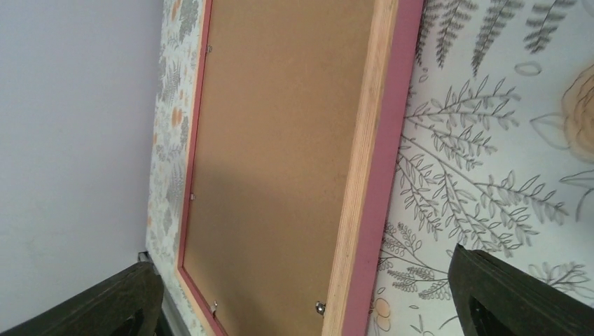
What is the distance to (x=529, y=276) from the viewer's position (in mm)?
69

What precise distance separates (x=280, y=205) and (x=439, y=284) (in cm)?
13.6

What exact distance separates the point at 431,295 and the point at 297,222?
0.351ft

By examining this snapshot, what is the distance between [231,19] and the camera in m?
0.34

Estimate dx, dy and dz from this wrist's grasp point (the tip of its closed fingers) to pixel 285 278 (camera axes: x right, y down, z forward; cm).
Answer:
(-1.2, 5.2, 14.4)

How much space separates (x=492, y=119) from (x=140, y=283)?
146mm

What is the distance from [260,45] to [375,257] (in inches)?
8.68

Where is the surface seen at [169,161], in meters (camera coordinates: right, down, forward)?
(-0.258, -0.019, 0.602)

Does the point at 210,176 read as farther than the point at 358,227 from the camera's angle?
Yes

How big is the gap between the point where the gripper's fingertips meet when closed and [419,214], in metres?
0.09

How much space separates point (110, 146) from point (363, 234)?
777 mm

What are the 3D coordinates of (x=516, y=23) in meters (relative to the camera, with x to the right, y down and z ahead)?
(0.090, -0.061, 0.122)

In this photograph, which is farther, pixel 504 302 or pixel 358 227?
pixel 358 227

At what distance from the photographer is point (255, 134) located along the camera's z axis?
0.29 m

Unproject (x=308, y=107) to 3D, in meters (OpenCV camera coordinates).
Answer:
(0.008, -0.047, 0.222)

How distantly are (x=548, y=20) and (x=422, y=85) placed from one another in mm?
53

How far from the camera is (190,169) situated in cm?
43.4

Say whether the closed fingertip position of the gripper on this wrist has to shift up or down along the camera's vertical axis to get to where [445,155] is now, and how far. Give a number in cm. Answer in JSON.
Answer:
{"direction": "up", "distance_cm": 4.1}

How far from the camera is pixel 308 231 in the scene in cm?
21.7

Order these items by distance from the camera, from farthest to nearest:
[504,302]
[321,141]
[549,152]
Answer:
[321,141], [549,152], [504,302]

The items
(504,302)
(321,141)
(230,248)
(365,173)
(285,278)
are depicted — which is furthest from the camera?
(230,248)

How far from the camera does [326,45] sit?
0.21 meters

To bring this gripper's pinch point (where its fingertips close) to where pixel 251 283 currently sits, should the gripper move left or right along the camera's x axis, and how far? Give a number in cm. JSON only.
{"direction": "left", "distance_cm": 4.7}

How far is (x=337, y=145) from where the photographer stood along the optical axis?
0.640 ft

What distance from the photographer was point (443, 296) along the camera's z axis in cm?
14.2

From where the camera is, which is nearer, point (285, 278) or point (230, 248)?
point (285, 278)

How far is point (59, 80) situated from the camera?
0.67 m
